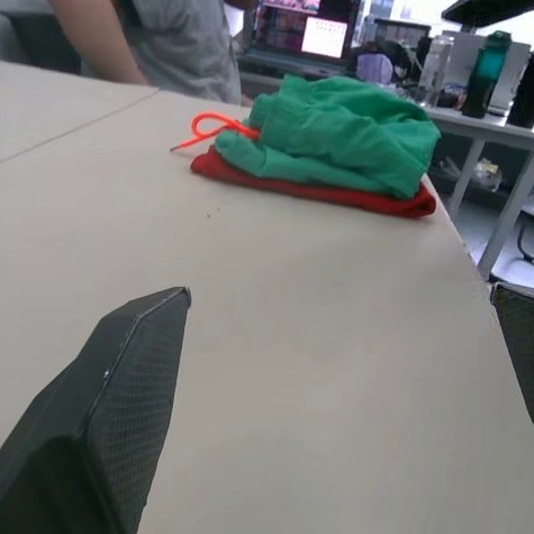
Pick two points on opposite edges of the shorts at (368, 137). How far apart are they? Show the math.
Real size ≈ 18.2 cm
Edges: (247, 119), (435, 147)
Apparent size = √((435 - 247)² + (147 - 119)²) = 190 px
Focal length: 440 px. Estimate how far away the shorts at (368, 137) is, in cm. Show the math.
Distance from the camera = focal length × real size / apparent size = 440 × 18.2 / 190 = 42.1 cm
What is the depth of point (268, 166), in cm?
39.4
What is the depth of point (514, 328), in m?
0.092
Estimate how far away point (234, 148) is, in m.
0.392
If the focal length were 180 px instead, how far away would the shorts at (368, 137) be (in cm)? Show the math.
Distance from the camera = focal length × real size / apparent size = 180 × 18.2 / 190 = 17.2 cm
